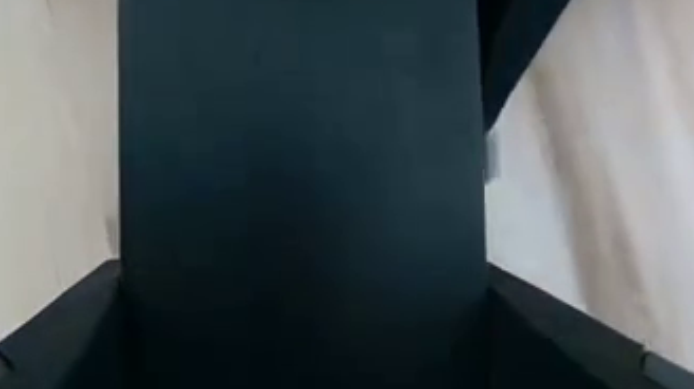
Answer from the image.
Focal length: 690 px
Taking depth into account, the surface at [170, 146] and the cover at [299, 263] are 2.3 centimeters apart.
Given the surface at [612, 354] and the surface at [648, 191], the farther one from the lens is the surface at [648, 191].
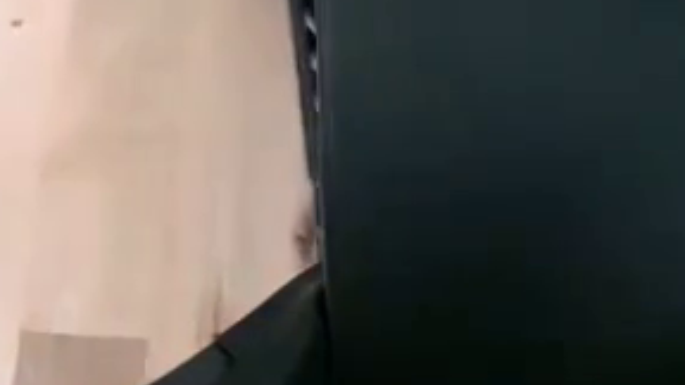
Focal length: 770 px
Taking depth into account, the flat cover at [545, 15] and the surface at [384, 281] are 3.6 centimeters apart.
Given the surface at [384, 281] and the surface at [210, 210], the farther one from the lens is the surface at [210, 210].
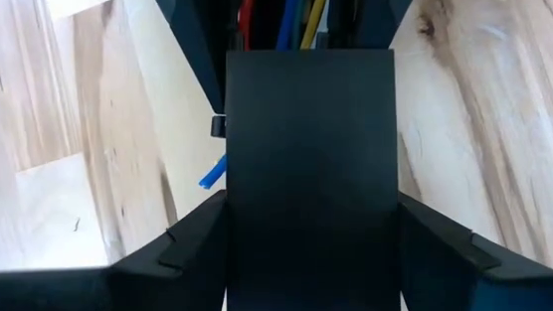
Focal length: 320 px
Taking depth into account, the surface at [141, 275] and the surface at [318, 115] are 6.3 centimeters apart.
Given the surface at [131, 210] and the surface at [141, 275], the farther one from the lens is the surface at [131, 210].
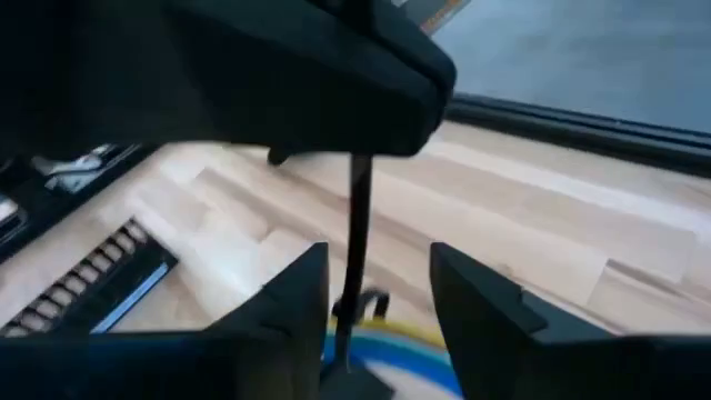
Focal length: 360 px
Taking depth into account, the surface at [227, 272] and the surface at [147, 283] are 8.4 centimeters apart.
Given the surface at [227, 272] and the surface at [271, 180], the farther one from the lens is the surface at [271, 180].
